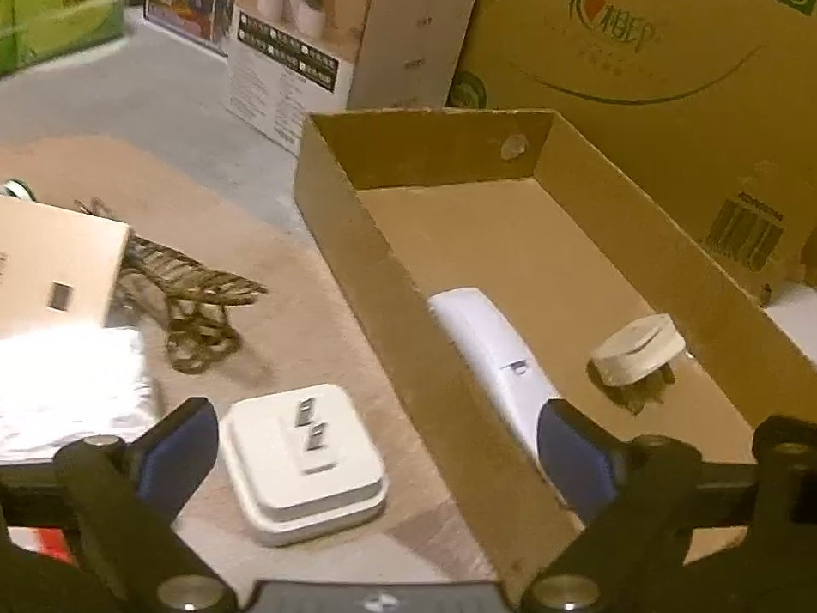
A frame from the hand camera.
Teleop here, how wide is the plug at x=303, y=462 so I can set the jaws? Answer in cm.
6.1

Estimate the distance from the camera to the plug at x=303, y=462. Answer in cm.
24.6

